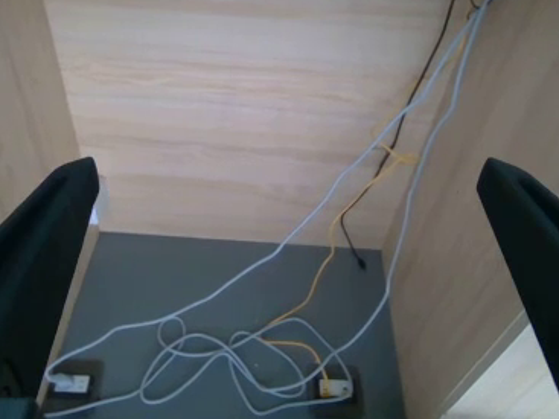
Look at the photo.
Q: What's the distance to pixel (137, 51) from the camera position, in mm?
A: It's roughly 967 millimetres from the lens.
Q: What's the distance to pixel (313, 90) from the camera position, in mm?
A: It's roughly 1030 millimetres from the lens.
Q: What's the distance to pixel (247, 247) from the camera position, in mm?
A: It's roughly 1367 millimetres from the lens.
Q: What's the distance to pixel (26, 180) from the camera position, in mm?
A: It's roughly 904 millimetres from the lens.
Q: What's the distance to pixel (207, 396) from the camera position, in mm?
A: It's roughly 1131 millimetres from the lens.
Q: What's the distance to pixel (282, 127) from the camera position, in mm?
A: It's roughly 1099 millimetres from the lens.
